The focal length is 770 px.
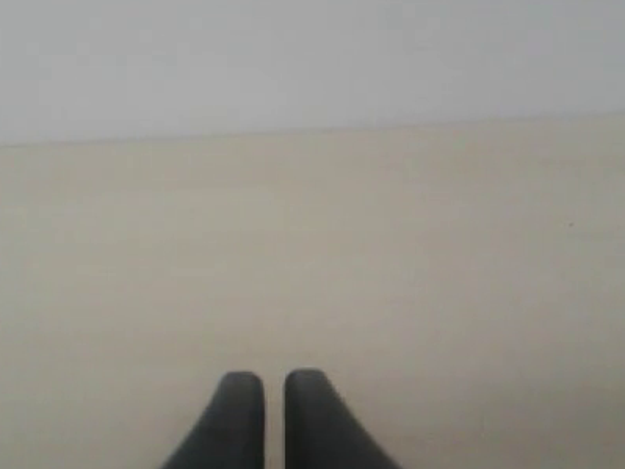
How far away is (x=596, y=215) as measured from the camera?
53.6cm

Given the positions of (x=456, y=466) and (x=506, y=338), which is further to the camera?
(x=506, y=338)

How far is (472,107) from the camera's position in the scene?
672mm

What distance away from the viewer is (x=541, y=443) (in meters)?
0.359

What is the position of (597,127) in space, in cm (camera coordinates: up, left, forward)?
(8.9, -23.8, 66.4)

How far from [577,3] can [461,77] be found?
10.2 centimetres

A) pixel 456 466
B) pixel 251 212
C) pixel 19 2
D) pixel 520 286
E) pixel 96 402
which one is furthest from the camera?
pixel 19 2

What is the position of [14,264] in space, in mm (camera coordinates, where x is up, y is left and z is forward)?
(-20, 202, 515)

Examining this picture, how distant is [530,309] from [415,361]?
0.081 m

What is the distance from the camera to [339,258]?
19.92 inches

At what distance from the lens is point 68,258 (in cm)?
52.1

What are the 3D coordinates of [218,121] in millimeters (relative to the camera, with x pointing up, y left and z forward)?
(99, 83, 676)

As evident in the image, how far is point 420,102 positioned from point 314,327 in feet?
0.969

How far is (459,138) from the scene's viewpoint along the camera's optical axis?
26.08 inches

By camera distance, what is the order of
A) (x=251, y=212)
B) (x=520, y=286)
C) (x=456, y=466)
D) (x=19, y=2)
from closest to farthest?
(x=456, y=466)
(x=520, y=286)
(x=251, y=212)
(x=19, y=2)

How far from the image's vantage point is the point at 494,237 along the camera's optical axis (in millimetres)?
518

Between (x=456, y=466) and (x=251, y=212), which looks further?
(x=251, y=212)

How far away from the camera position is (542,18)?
0.628 m

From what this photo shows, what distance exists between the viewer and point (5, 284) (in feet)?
1.623

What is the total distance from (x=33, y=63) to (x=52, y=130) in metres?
0.062

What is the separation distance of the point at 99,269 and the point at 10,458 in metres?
0.168

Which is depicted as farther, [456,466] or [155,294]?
[155,294]

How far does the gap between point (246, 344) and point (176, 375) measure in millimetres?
44
